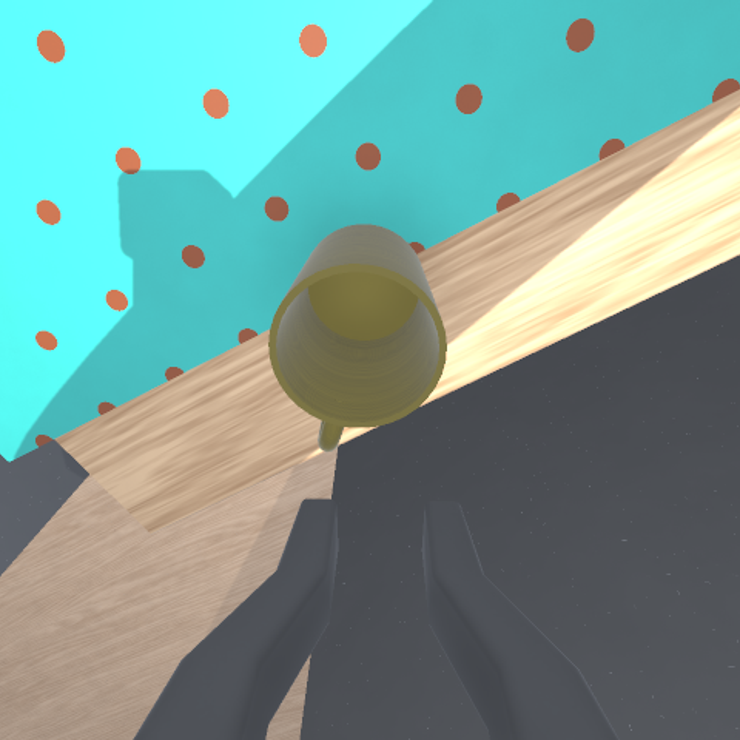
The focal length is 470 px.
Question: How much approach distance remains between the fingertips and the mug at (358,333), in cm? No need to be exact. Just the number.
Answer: 17

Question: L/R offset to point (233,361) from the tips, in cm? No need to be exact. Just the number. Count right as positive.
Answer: -9

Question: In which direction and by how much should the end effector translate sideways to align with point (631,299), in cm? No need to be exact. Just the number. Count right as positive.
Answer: 14

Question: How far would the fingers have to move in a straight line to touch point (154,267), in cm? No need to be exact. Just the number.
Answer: 22

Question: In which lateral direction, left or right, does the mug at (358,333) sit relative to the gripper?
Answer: left

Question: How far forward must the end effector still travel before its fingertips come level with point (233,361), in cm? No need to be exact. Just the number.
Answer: 17

